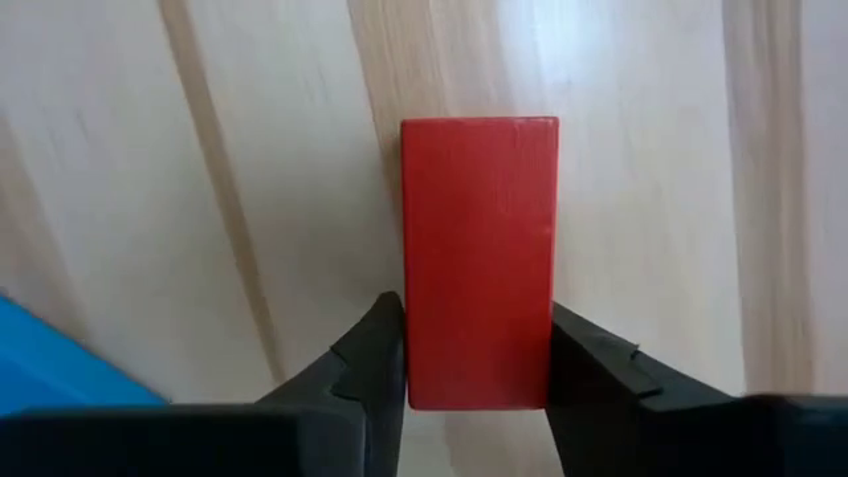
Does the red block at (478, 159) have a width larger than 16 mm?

yep

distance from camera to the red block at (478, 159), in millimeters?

76 mm

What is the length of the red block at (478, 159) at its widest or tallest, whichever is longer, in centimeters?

5.6 cm

